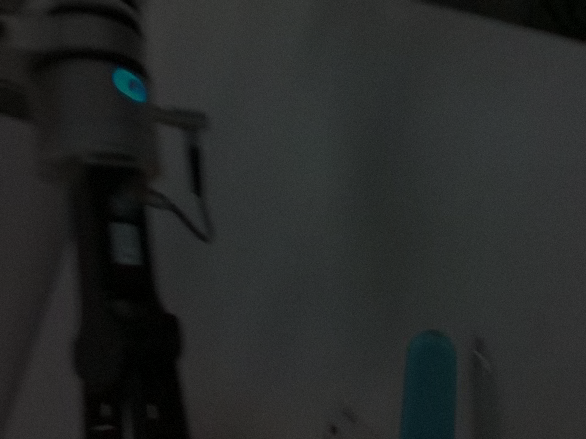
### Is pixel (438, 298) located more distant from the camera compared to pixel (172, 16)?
No.

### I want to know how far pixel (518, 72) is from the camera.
0.312 m from the camera.

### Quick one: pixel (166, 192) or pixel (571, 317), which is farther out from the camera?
Pixel (166, 192), it's more distant.

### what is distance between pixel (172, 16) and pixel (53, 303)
roughly 0.291 m

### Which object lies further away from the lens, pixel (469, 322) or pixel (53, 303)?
I think pixel (53, 303).

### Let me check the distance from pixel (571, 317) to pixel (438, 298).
The distance is about 0.070 m.

